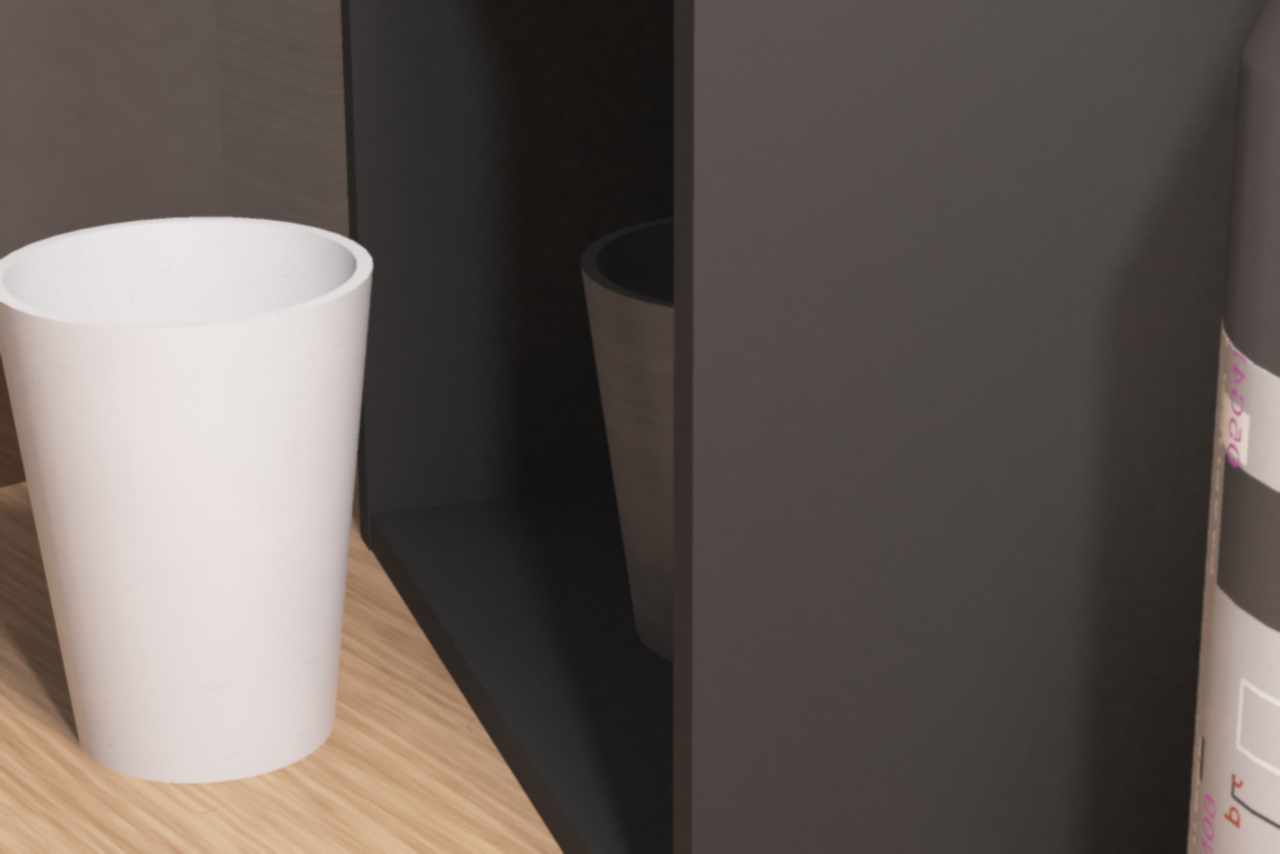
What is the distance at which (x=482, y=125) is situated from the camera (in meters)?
0.689

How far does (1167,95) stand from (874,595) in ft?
0.300

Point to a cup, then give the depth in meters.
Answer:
(192, 480), 0.570 meters

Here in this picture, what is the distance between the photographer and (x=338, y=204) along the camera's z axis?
376.9 centimetres

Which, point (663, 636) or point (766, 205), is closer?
point (766, 205)

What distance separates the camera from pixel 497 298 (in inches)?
27.70

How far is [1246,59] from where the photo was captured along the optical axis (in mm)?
370

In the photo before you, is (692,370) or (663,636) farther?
(663,636)

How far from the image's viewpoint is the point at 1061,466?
487mm

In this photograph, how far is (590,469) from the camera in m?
0.725

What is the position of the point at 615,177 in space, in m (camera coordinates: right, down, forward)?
(-0.006, -0.058, 0.703)

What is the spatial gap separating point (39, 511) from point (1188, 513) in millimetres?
227

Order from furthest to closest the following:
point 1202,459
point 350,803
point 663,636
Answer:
point 663,636 > point 350,803 > point 1202,459

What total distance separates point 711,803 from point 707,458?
0.059 metres

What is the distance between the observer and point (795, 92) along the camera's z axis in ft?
1.481

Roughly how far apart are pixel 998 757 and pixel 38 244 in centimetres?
22.8

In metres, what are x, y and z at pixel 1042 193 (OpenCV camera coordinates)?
(0.063, -0.036, 0.470)

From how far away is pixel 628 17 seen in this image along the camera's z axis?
691mm
